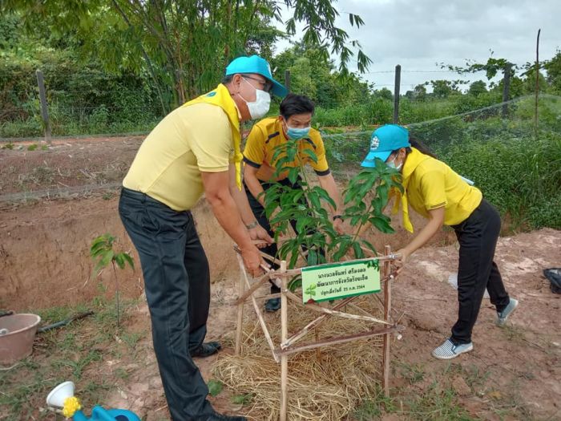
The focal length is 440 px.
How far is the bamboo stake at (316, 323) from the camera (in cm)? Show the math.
Opposite edges: (281, 348), (348, 298)
Actual size ≈ 40.7 cm
Size in pixels = sqrt((348 - 281)^2 + (348 - 298)^2) = 84 px
Distance = focal length * actual size / size in pixels = 440 * 40.7 / 84 = 213.2 cm
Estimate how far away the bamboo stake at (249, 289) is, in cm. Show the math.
Opposite edges: (233, 305), (265, 275)
Actual size ≈ 22.7 cm
Size in pixels = sqrt((265 - 233)^2 + (305 - 275)^2) = 44 px
Distance = focal length * actual size / size in pixels = 440 * 22.7 / 44 = 227.0 cm
